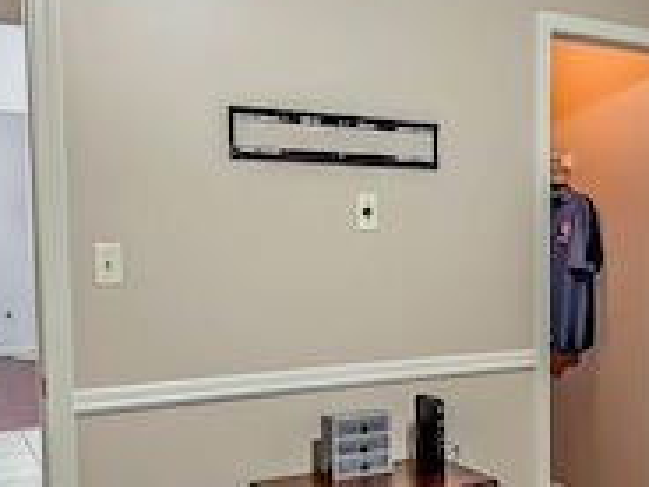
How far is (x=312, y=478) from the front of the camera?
294 centimetres

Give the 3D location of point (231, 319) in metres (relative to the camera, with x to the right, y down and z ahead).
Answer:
(-0.23, 0.21, 2.91)

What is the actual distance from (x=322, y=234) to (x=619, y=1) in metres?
1.36

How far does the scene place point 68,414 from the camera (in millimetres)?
2752

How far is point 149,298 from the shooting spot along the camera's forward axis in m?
2.83

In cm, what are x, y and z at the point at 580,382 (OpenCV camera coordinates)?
(114, 63, 429)

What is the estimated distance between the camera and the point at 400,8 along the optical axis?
3071 mm

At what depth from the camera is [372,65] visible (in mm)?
3036

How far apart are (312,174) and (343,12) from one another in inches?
19.1

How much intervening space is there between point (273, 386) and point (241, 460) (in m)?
0.22

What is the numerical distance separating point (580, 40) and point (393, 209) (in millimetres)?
926

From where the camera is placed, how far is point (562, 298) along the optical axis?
3899mm

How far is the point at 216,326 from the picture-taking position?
289 centimetres

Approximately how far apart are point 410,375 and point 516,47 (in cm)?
112

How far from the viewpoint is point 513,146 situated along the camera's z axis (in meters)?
3.21

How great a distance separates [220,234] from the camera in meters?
2.89

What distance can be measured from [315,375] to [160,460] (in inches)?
18.4

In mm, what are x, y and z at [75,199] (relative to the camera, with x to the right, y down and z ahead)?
(-573, -102, 2748)
